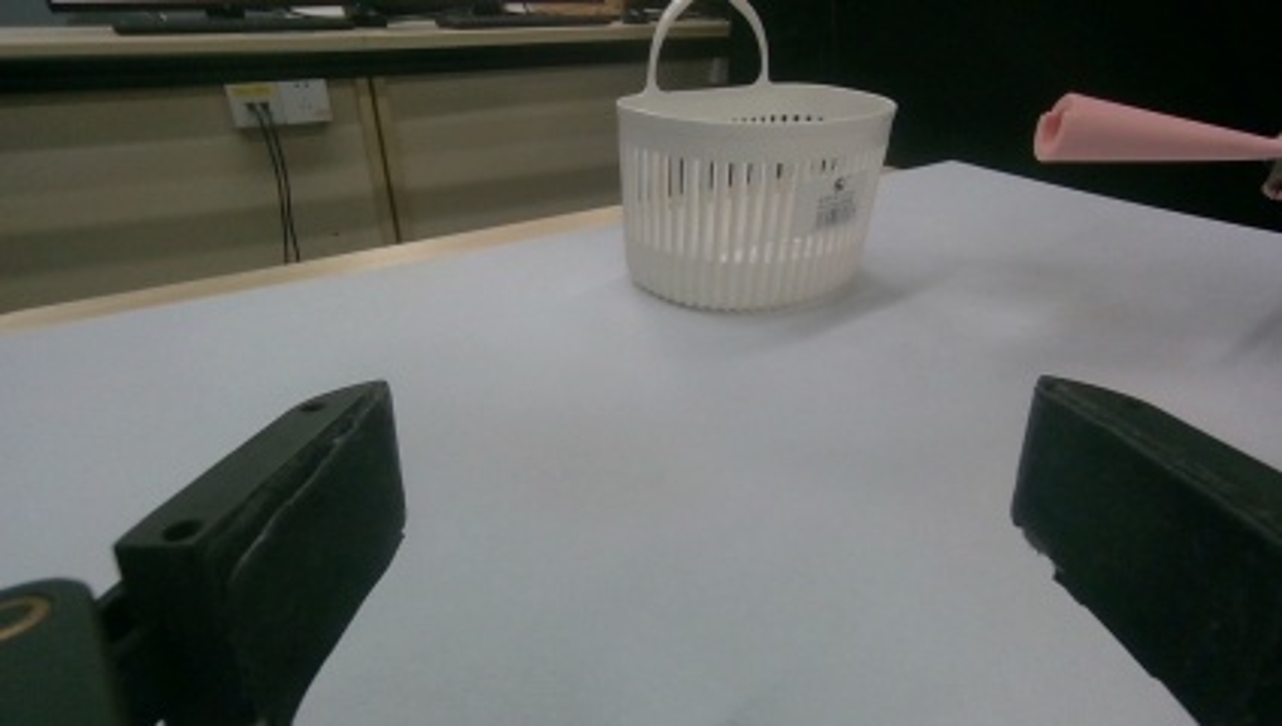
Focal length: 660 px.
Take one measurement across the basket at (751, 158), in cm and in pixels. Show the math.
Real size ≈ 13.8 cm
Opposite edges: (620, 131), (874, 189)
Size in the image = √((874 − 620)² + (189 − 131)²) = 261 px
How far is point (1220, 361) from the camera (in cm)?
31.6
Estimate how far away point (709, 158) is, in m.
0.314
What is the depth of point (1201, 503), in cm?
6.6
